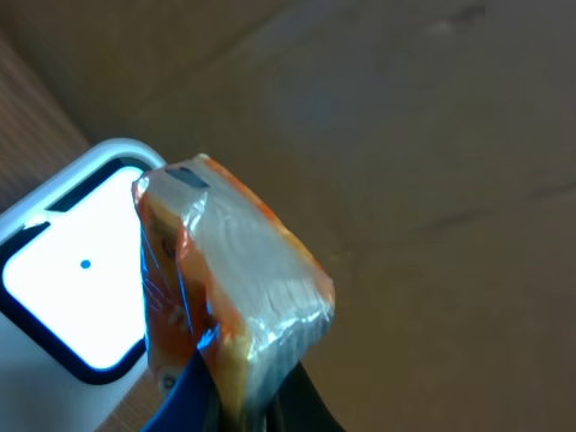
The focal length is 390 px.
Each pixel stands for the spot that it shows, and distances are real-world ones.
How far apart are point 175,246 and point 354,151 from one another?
0.17m

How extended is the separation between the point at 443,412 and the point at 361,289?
5.35 inches

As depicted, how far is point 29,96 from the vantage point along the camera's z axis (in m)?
0.22

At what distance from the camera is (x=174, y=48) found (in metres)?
0.22

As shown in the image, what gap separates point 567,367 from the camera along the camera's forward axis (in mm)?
269

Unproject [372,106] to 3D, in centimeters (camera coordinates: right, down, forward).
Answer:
(4.4, -5.8, 21.1)

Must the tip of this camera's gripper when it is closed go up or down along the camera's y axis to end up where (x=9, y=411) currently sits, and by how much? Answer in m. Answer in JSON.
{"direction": "down", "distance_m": 0.037}

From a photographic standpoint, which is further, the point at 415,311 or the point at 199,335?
the point at 415,311

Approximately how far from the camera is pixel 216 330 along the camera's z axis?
0.220 ft

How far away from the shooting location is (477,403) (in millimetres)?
308

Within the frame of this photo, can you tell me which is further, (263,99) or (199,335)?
(263,99)

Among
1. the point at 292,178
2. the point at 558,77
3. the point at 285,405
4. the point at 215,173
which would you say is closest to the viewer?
the point at 285,405

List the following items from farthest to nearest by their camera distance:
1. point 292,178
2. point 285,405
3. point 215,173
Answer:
point 292,178 → point 215,173 → point 285,405

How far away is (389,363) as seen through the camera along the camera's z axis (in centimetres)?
30.9

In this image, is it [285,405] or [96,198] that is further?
[96,198]

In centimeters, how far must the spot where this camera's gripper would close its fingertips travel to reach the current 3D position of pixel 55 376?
8.8

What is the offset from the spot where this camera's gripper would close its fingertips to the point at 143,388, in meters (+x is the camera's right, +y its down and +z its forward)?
(-0.079, 0.070, 0.134)

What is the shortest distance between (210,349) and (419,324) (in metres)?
0.24

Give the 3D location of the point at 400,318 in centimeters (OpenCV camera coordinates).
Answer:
(7.8, 7.2, 28.3)

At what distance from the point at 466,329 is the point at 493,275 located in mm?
49

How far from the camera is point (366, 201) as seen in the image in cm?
24.1

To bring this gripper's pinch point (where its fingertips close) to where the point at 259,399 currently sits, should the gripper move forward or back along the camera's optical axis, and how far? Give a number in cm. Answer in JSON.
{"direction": "back", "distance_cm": 2.8}

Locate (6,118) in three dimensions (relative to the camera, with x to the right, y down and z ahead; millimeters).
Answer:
(-162, -56, 208)

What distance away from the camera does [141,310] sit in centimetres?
16.0

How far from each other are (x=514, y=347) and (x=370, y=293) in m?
0.10

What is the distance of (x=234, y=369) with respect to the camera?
0.210 feet

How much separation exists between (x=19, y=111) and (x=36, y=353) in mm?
156
